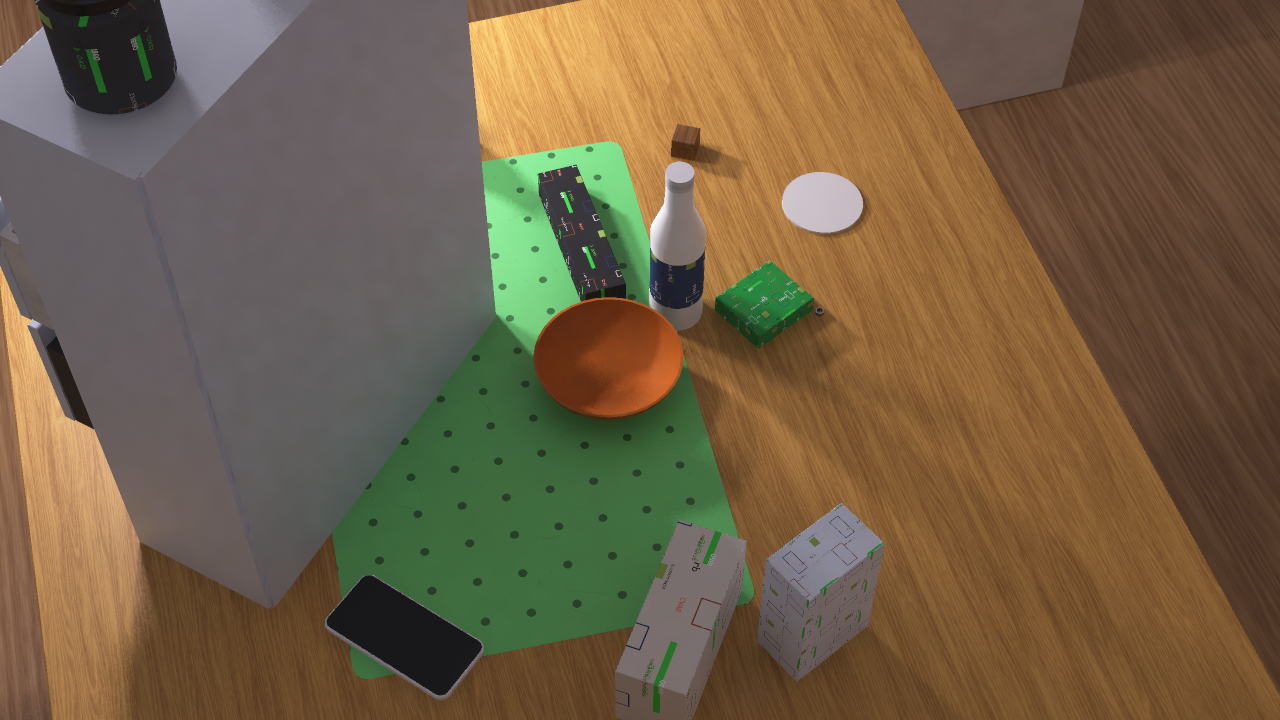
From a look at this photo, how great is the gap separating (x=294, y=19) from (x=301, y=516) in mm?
578

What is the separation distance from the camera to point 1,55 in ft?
11.126

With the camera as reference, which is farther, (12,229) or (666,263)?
(666,263)

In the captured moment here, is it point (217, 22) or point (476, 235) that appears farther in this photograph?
point (476, 235)

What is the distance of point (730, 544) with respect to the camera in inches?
72.35

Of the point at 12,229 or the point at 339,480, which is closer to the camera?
the point at 12,229

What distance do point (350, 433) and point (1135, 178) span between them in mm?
1789

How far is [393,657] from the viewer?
1.862 m

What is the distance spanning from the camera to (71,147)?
55.38 inches

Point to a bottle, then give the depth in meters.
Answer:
(678, 251), 2.008 meters

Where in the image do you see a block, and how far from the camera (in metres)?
(685, 142), 2.254 metres

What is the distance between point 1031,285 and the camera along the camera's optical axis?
7.090 feet

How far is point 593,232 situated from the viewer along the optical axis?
2.155 metres

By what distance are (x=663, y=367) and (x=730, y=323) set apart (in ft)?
0.347

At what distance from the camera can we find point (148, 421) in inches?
67.18

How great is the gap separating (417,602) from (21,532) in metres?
1.128

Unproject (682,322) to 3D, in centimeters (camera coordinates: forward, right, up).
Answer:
(210.8, 4.8, 4.2)

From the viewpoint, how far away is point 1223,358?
299.1 cm

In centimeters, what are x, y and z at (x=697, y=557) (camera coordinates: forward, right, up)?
(182.9, 5.6, -19.2)
